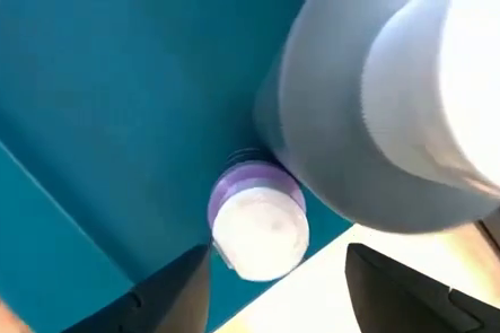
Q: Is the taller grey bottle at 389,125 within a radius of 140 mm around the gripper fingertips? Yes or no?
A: Yes.
